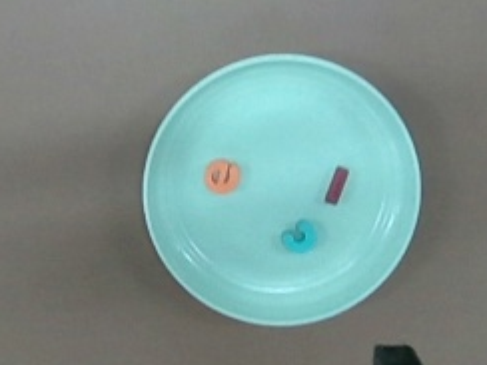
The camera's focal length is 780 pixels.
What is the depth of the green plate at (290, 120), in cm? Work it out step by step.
Physical span ≈ 19.6 cm
Edges: (144, 190), (420, 190)
Apparent span = 420 - 144 = 276 px
Distance = focal length × physical span / apparent span = 780 × 19.6 / 276 = 55.4 cm
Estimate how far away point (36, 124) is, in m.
0.573
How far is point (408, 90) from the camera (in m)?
0.567
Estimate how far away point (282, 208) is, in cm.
57.3
